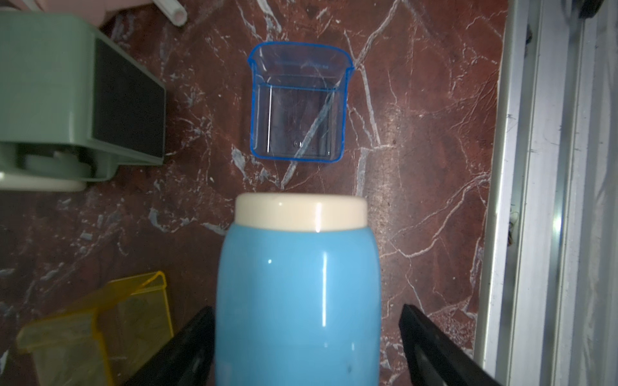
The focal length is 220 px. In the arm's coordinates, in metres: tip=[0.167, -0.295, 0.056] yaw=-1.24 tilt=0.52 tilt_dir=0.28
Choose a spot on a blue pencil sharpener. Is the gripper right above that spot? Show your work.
Blue pencil sharpener: at (298, 283)
Spot straight below the gripper: (308, 314)
Offset right in the image: about -0.004 m
Offset up in the image: about 0.026 m
Image right, in the arm's axes = (cos(yaw), sin(yaw)) = (cos(-1.24), sin(-1.24)) = (0.325, -0.946)
Image up, in the arm's axes = (-sin(yaw), cos(yaw)) = (0.946, 0.325)
Move = offset right * image right + offset up * image up = -0.004 * (0.325, -0.946) + 0.026 * (0.946, 0.325) = (0.023, 0.012) m
New position = tip + move = (0.167, -0.295) + (0.023, 0.012) = (0.190, -0.283) m
Distance to move = sqrt(0.023^2 + 0.012^2) = 0.026 m
Lined up (within 0.02 m)? 0.026 >= 0.02, so no
